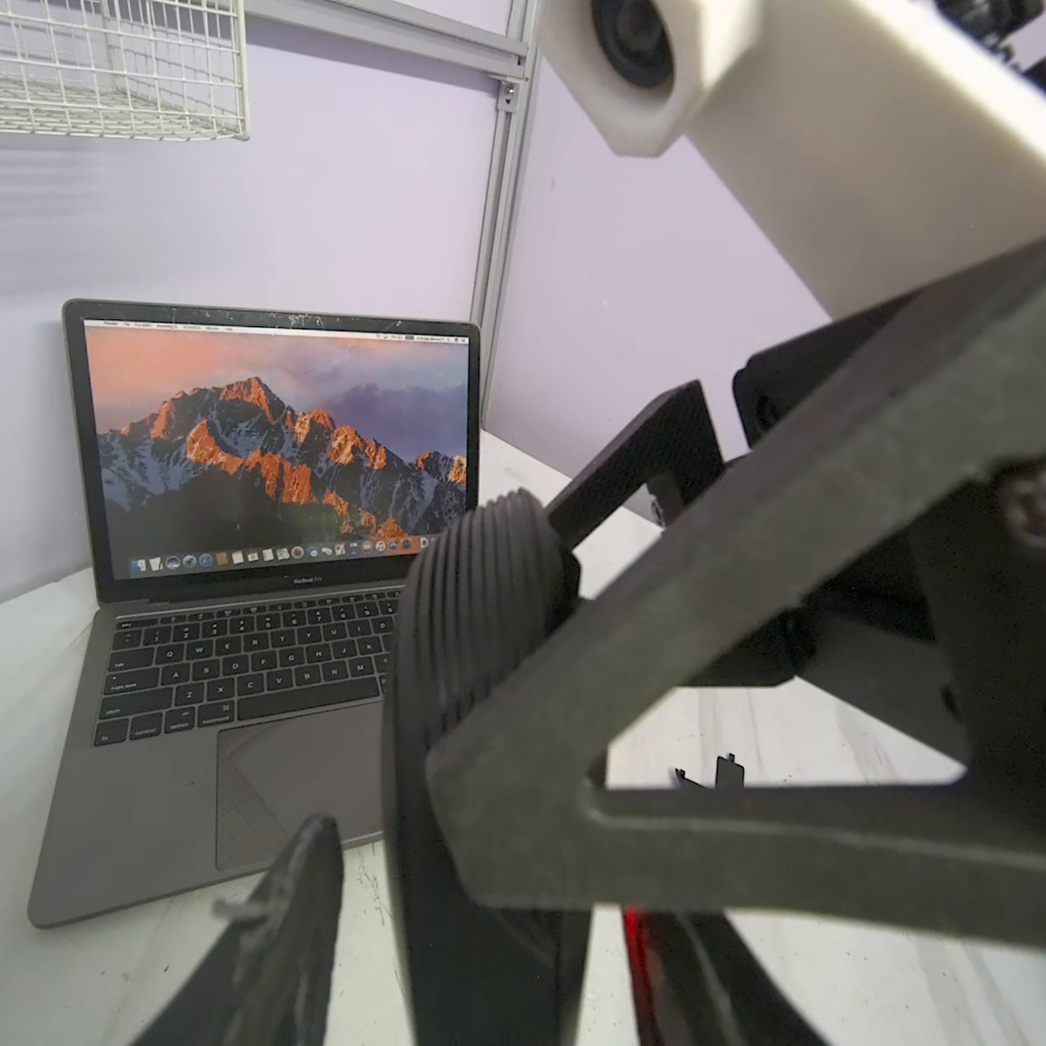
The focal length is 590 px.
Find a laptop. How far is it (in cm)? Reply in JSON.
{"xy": [280, 438], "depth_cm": 46.1}
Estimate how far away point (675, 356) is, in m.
0.662
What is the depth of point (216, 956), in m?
0.067
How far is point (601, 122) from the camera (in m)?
0.103
